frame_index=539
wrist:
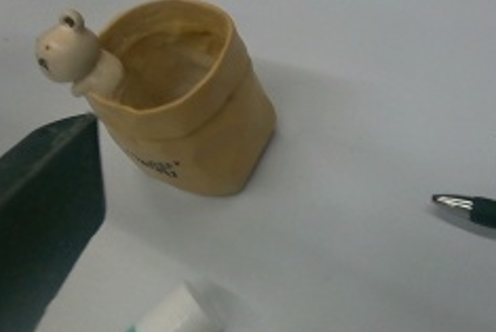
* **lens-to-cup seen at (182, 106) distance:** 18.0 centimetres
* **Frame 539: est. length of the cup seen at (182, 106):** 10.2 centimetres
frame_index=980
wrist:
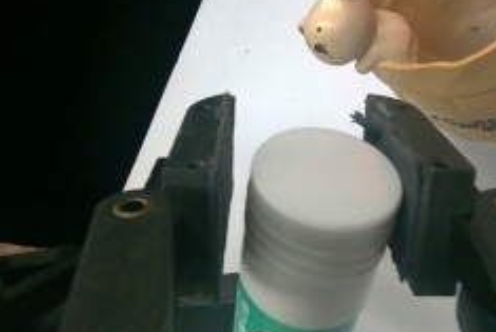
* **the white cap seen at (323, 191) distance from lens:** 7.9 centimetres
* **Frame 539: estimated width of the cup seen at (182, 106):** 7.0 centimetres
